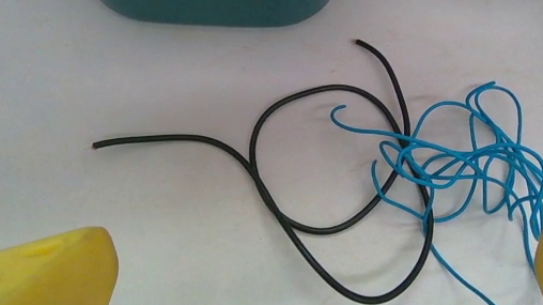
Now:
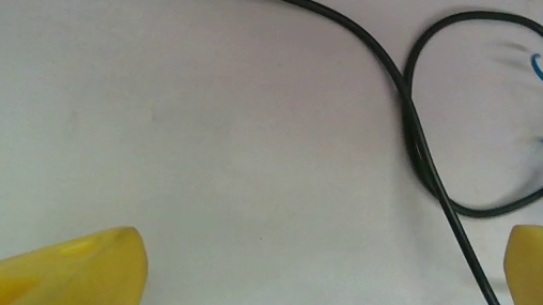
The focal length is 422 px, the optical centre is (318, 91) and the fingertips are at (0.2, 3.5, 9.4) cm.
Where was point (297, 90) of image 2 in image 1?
[178, 193]
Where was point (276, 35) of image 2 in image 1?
[155, 164]
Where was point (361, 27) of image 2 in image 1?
[211, 137]
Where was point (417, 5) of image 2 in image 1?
[248, 108]
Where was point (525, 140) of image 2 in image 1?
[359, 166]
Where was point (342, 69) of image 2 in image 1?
[205, 169]
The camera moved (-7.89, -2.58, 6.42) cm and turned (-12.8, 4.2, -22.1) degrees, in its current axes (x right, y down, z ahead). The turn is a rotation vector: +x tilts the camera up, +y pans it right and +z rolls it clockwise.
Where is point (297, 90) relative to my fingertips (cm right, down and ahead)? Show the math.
Same point in image 1: (178, 193)
Lens distortion: small
Corrected for the turn = (178, 193) rotated by (12.8, -4.2, 22.1) degrees = (135, 34)
Parallax in x = 135 − 297 = -162 px
Pixels from centre = 135 − 318 = -183 px
Depth = (focal length × move right − pixels from centre × move ahead) ÷ parallax = (422 × (-7.89) − (-183) × 6.42) ÷ (-162) = (-3329.58 − (-1174.86)) ÷ (-162) = -2154.72 ÷ (-162) = 13.3 cm
Right of the camera = (x − centre x) × depth ÷ focal length = (297 − 318) × 13.3 ÷ 422 = -0.7 cm
Down from the camera = (y − centre y) × depth ÷ focal length = (90 − 91) × 13.3 ÷ 422 = 0.0 cm
Offset = (right, down, depth) − fingertips = (-0.7, 0.0, 13.3) − (0.2, 3.5, 9.4) = (-0.9, -3.5, 3.9) cm
If I closed now, would that point be between the fingertips? no
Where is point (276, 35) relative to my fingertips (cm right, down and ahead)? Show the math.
Same point in image 1: (155, 164)
Lens distortion: small
Corrected for the turn = (155, 164) rotated by (12.8, -4.2, 22.1) degrees = (120, -3)
Parallax in x = 120 − 276 = -156 px
Pixels from centre = 120 − 318 = -198 px
Depth = (focal length × move right − pixels from centre × move ahead) ÷ parallax = (422 × (-7.89) − (-198) × 6.42) ÷ (-156) = (-3329.58 − (-1271.16)) ÷ (-156) = -2058.42 ÷ (-156) = 13.2 cm
Right of the camera = (x − centre x) × depth ÷ focal length = (276 − 318) × 13.2 ÷ 422 = -1.3 cm
Down from the camera = (y − centre y) × depth ÷ focal length = (35 − 91) × 13.2 ÷ 422 = -1.8 cm
Offset = (right, down, depth) − fingertips = (-1.3, -1.8, 13.2) − (0.2, 3.5, 9.4) = (-1.5, -5.3, 3.8) cm
If I closed now, would that point be between the fingertips? no
